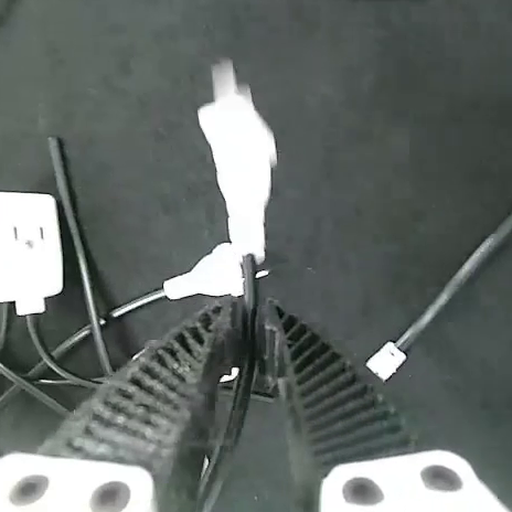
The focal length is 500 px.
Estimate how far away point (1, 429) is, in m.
0.276
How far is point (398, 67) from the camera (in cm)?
21.4
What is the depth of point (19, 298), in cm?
23.2
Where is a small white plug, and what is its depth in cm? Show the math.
Pixel: (19, 228)
Endpoints: (15, 192), (27, 313)
Span in the image = sqrt((27 - 15)**2 + (313 - 192)**2) = 122 px
True span ~ 5.6 cm
Distance from the camera = focal length * true span / span in the image = 500 * 5.6 / 122 = 23.0 cm
